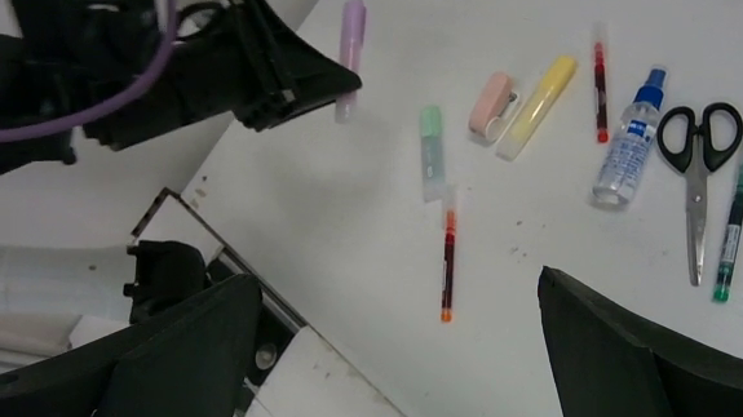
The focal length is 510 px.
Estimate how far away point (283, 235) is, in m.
0.639
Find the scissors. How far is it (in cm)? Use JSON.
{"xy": [699, 158], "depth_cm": 41.7}
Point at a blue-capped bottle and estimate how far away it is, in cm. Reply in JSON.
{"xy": [615, 186], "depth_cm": 42.0}
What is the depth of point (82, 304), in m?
0.470
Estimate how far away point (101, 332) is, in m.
0.749
